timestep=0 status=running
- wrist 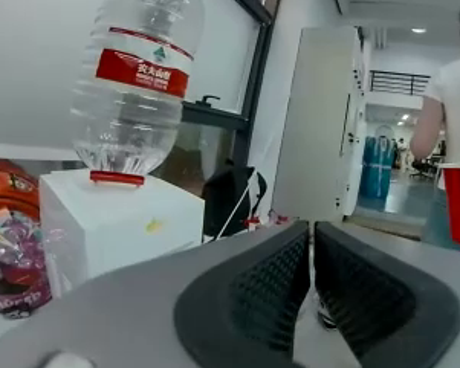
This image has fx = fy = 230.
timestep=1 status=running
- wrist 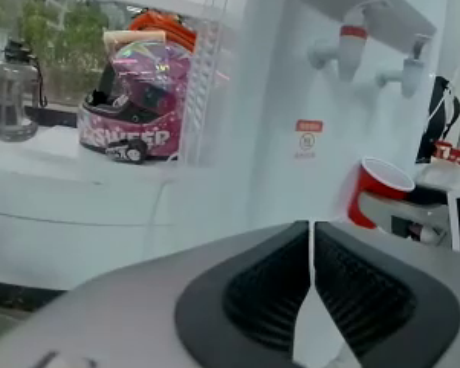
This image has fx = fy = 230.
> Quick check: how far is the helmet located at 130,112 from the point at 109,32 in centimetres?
21 centimetres.
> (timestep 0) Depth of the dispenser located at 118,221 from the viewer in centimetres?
42 centimetres.
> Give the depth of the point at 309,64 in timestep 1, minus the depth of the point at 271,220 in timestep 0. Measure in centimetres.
-133 centimetres.
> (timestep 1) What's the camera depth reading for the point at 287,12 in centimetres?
16 centimetres.
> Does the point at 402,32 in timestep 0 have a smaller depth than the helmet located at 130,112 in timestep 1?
No.
